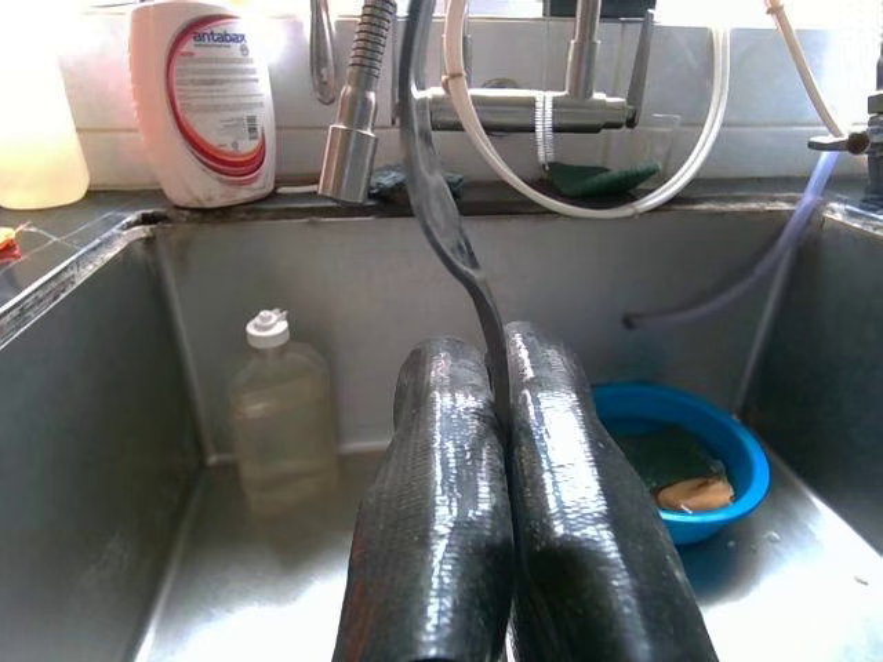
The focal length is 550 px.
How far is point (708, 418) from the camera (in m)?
0.463
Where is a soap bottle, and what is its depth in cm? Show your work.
Position in the image: (283, 413)
Edge pixels: (234, 415), (331, 408)
Apparent span = sqrt((331 - 234)^2 + (415 - 408)^2) = 97 px
Physical span: about 6.9 cm
Distance = focal length * physical span / apparent span = 550 * 6.9 / 97 = 39.1 cm
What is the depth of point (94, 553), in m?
0.287
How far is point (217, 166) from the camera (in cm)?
37.4
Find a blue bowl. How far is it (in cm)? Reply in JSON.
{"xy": [629, 407], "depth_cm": 48.2}
